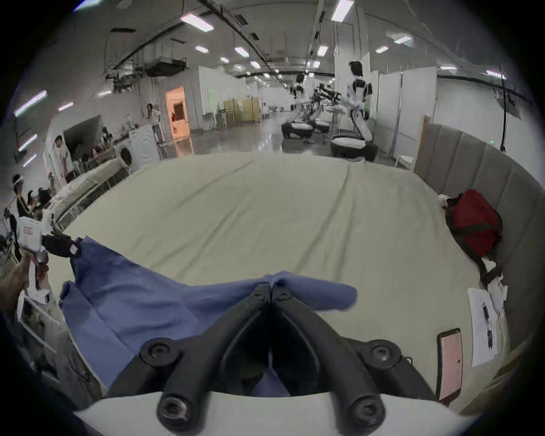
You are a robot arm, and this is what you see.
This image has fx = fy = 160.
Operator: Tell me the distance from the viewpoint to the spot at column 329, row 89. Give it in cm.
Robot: 156.8
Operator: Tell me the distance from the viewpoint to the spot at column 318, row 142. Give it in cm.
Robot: 316.5
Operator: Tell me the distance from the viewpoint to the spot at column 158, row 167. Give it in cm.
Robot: 91.8
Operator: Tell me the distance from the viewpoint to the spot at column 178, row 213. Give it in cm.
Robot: 45.0
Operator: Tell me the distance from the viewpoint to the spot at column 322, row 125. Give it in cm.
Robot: 391.5
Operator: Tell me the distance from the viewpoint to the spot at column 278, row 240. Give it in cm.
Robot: 35.4
